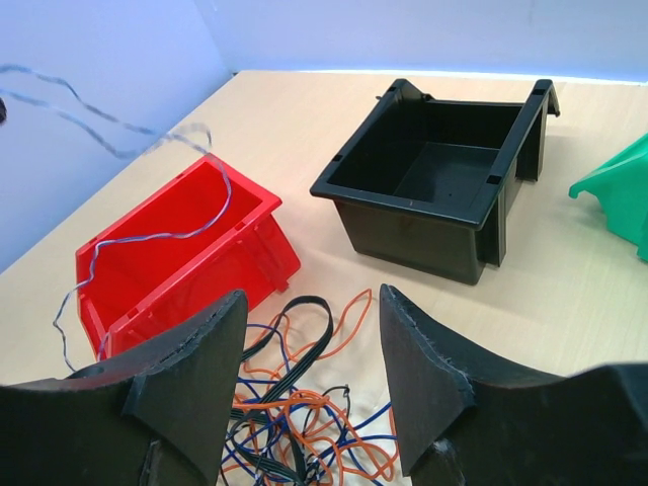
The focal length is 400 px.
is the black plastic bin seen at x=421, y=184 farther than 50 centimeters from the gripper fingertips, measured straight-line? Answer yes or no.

No.

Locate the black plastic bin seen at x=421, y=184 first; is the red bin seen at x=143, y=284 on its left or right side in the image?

Left.

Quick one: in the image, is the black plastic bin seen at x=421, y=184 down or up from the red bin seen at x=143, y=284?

Up.

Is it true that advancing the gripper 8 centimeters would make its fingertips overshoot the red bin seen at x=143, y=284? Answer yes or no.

No.

